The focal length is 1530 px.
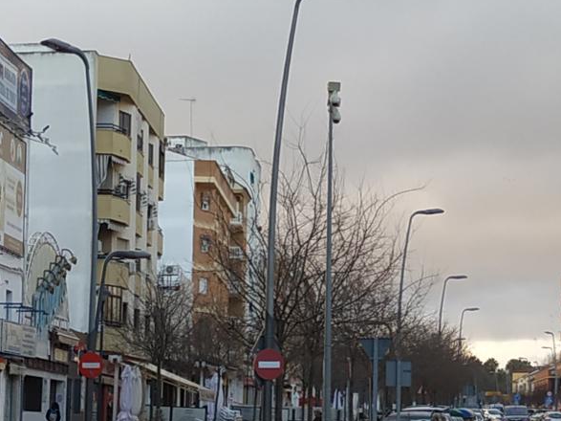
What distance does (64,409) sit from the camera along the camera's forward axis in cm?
6588

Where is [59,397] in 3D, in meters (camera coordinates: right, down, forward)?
(-9.43, 8.00, 65.97)

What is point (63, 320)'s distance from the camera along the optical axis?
66.3 meters

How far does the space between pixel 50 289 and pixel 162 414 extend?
43.3 feet

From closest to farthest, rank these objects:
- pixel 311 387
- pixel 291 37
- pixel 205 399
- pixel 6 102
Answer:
1. pixel 291 37
2. pixel 311 387
3. pixel 6 102
4. pixel 205 399

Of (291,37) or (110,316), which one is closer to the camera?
(291,37)

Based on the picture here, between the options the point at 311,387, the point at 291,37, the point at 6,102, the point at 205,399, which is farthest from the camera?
the point at 205,399

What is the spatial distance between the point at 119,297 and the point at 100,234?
3.76 m

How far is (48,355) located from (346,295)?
71.0 feet

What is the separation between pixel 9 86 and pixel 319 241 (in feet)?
54.2

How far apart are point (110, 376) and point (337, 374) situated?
35.9 ft

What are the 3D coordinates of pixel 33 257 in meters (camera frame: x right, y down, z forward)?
(-9.52, 1.84, 59.90)

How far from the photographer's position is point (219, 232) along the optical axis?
7174cm

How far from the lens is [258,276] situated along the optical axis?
42922mm

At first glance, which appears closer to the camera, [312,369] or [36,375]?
[312,369]

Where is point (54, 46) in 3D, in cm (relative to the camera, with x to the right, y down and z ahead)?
(-527, -383, 3636)

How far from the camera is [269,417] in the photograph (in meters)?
32.2

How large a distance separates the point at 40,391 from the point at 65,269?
5623 mm

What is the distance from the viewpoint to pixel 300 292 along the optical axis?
140 feet

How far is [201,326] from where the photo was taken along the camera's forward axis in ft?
224

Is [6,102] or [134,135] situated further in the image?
[134,135]

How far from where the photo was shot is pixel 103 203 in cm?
7249

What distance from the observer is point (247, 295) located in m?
42.5
